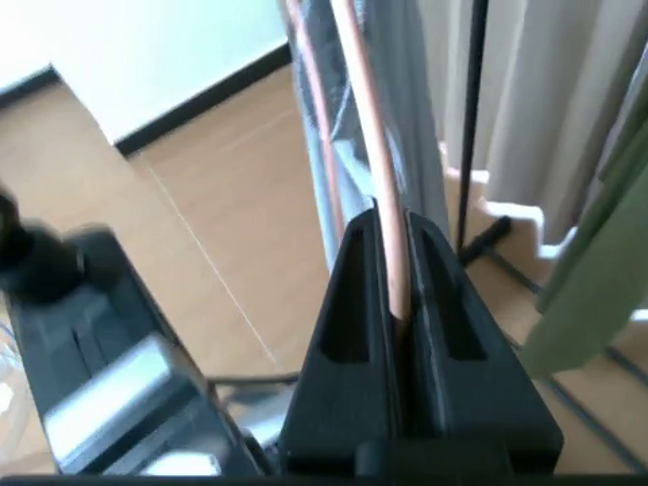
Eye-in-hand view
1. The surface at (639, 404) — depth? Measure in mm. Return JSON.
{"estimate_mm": 854}
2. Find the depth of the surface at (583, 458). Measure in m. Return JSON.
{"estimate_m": 0.839}
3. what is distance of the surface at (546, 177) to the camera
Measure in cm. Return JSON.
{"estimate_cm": 97.9}
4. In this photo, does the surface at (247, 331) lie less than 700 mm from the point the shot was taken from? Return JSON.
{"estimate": false}
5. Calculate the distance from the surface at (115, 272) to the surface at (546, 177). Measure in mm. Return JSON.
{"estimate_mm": 898}
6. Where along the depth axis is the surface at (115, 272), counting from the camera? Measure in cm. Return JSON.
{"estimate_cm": 53.7}
